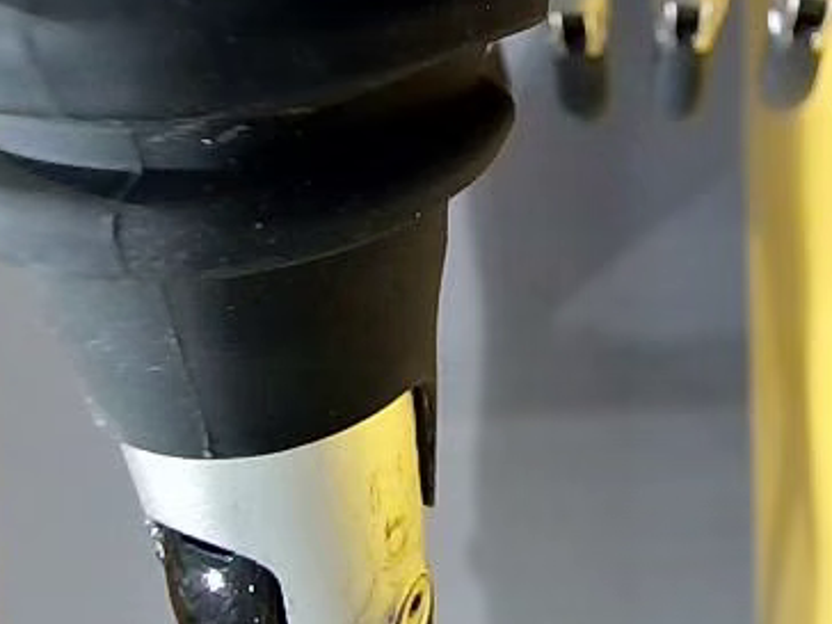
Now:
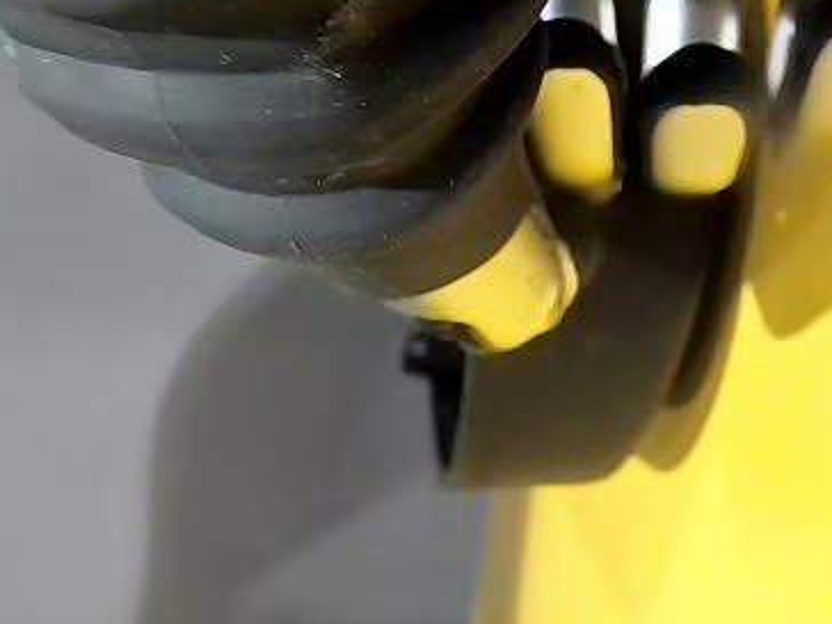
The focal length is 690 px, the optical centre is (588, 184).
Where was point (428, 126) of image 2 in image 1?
on the gripper
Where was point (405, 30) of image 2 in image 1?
on the gripper
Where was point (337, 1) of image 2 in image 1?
on the gripper
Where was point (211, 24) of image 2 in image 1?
on the gripper
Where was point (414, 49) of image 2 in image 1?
on the gripper
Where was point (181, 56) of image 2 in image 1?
on the gripper
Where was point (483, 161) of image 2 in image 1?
on the gripper
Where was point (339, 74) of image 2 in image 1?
on the gripper
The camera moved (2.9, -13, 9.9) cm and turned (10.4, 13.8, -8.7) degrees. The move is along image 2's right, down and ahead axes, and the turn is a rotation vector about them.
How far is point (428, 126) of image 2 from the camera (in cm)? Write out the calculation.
Same point in image 1: it moves with the camera, so can't triangulate
Depth: about 6.0 cm
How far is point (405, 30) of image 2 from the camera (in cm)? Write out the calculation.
Same point in image 1: it moves with the camera, so can't triangulate
Depth: about 5.6 cm
